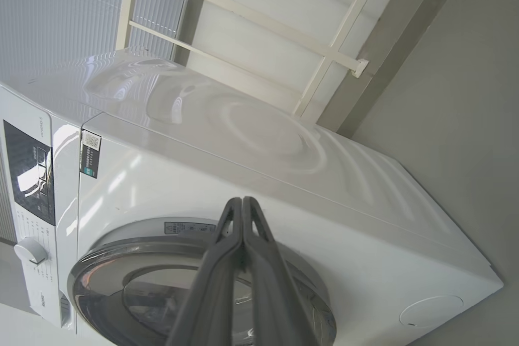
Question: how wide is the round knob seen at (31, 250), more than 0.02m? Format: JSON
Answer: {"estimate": true}

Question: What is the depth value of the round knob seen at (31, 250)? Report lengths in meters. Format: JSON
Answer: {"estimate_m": 0.423}

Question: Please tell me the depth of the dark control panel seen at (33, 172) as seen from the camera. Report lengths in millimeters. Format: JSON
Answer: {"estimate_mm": 340}

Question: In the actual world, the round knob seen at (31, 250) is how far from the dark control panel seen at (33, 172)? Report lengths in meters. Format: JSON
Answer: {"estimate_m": 0.179}

